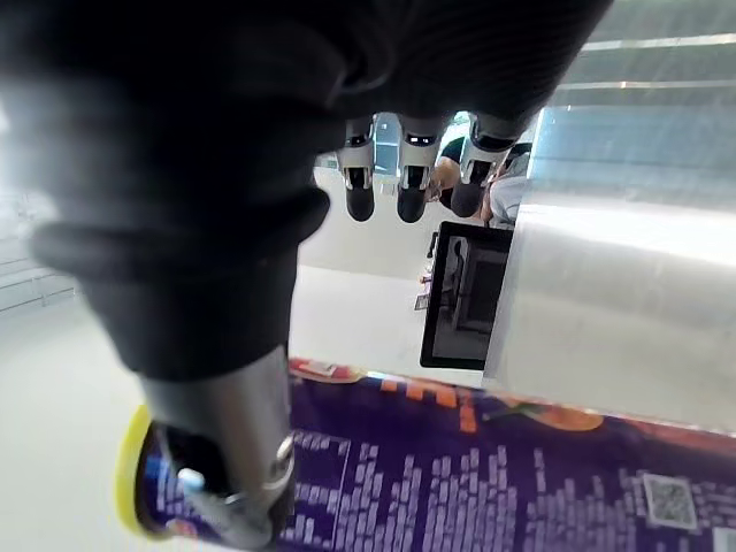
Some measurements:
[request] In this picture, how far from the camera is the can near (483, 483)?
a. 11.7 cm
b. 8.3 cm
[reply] b. 8.3 cm
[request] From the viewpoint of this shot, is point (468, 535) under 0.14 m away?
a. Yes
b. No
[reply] a. Yes
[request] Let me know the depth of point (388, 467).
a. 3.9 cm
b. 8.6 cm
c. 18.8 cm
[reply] b. 8.6 cm
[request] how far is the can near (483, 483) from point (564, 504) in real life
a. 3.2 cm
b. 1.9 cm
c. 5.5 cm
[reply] b. 1.9 cm
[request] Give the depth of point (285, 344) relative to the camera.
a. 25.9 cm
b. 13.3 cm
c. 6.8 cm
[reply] c. 6.8 cm
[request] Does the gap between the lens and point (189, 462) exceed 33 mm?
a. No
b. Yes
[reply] b. Yes
